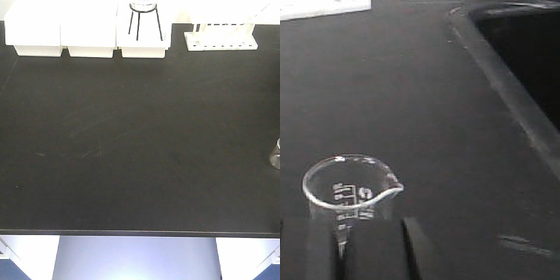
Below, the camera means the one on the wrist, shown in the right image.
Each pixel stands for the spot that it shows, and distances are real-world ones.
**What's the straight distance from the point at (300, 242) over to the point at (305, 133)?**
Approximately 38.0cm.

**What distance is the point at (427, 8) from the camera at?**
The point at (427, 8) sits about 72.0cm away.

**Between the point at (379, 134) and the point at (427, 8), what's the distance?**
approx 29.4cm

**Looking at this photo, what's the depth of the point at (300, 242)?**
Roughly 10.5cm.

